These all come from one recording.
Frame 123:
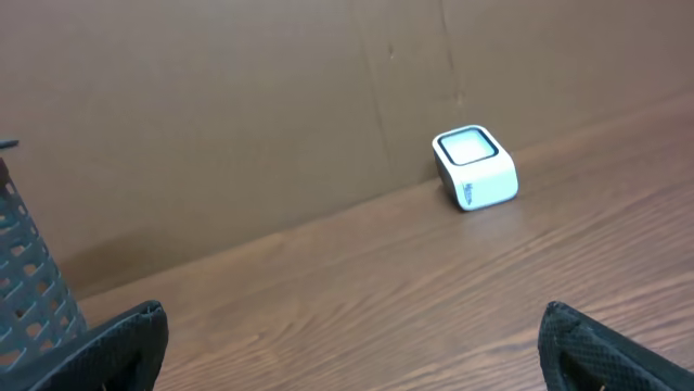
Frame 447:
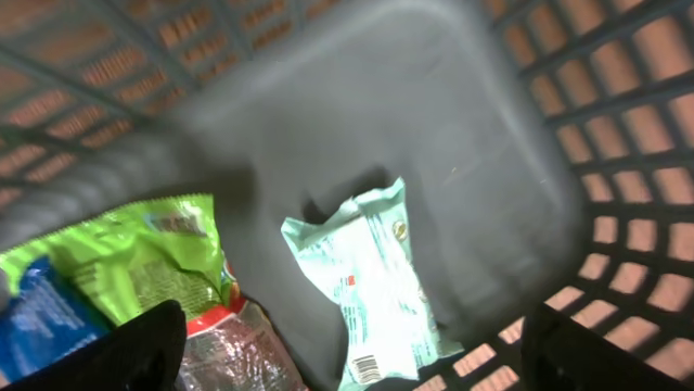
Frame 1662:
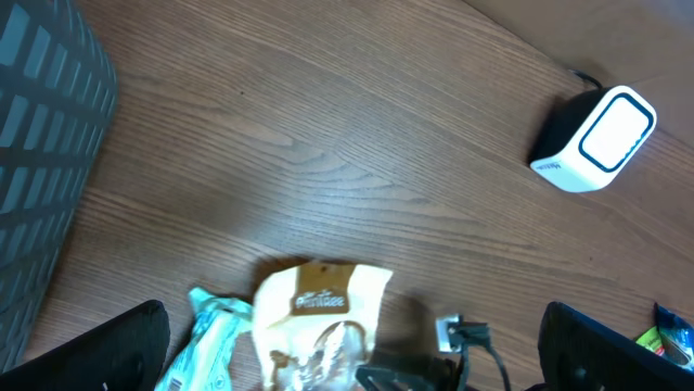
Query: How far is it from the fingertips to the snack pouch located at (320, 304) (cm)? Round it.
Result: 31
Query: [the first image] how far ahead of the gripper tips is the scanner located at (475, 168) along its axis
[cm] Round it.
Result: 40
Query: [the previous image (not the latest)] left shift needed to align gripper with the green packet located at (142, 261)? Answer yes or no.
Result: yes
